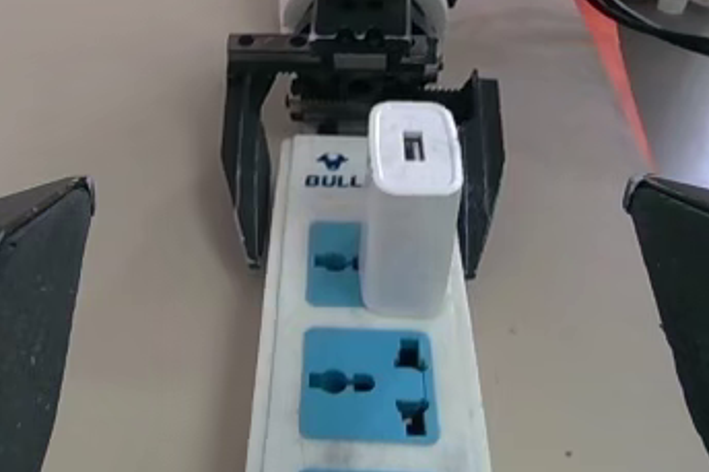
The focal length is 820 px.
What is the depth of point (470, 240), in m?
0.268
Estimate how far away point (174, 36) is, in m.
0.411
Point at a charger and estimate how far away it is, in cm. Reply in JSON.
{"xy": [417, 198], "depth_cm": 20.2}
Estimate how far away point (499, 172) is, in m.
0.285
